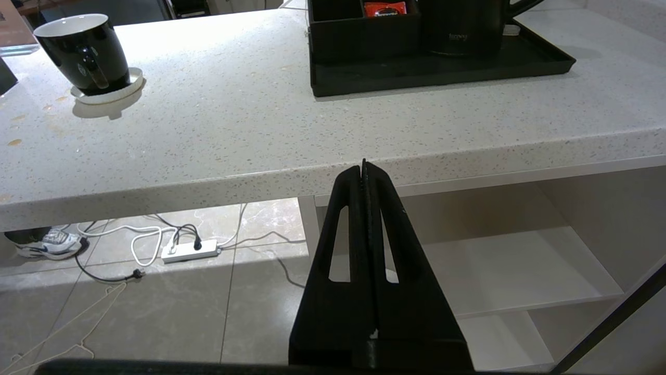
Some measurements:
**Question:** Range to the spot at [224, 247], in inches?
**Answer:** 53.1in

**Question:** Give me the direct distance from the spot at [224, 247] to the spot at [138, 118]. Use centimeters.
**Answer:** 99.7cm

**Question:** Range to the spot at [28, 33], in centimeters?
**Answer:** 65.8cm

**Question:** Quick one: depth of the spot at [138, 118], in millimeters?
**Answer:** 422mm

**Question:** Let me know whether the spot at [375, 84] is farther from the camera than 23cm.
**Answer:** yes

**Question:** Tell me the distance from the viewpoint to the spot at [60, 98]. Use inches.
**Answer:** 18.8in

